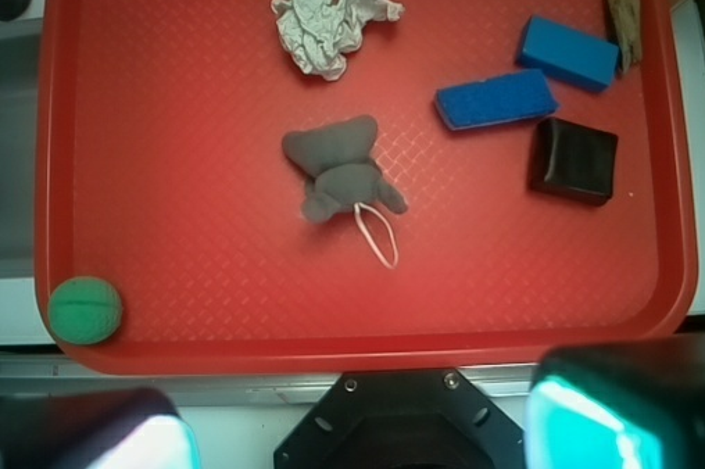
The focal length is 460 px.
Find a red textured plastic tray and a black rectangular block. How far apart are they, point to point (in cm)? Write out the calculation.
Red textured plastic tray: pixel (194, 193), depth ~ 27.6 cm
Black rectangular block: pixel (572, 158), depth ~ 26.3 cm
Offset in the image plane ~ 22.5 cm
Depth offset = 27.6 - 26.3 = 1.3 cm
Distance = sqrt(offset in the image plane**2 + depth offset**2) = sqrt(22.5**2 + 1.3**2) = 22.5 cm
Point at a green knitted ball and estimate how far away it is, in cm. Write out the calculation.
Position in the image: (85, 308)
Edge pixels: (49, 310), (121, 310)
Size in the image = 121 - 49 = 72 px
Actual size ~ 3.8 cm
Depth = focal length * actual size / size in the image = 460 * 3.8 / 72 = 24.3 cm
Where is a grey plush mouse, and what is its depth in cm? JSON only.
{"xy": [340, 167], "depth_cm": 25.3}
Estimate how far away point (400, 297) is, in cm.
27.6
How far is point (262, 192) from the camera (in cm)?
27.7
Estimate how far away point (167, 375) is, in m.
0.260
